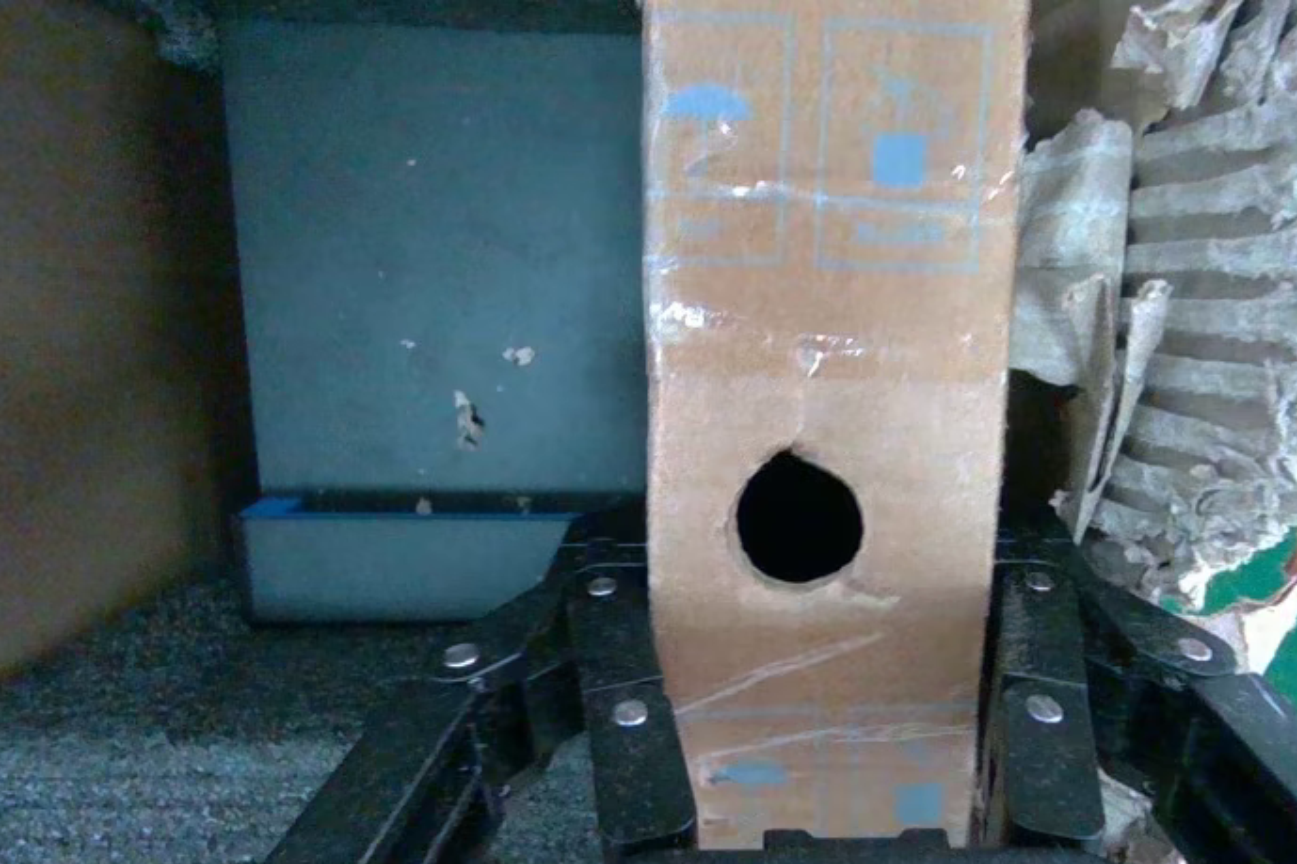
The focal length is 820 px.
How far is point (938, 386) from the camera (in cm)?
10.8
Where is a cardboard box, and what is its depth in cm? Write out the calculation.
Position in the image: (819, 341)
Edges: (650, 424), (1004, 424)
Size in pixels = 1004 − 650 = 354 px
Real size ≈ 4.7 cm
Depth = focal length × real size / size in pixels = 820 × 4.7 / 354 = 10.9 cm
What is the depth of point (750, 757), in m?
0.120
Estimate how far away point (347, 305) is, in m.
0.285
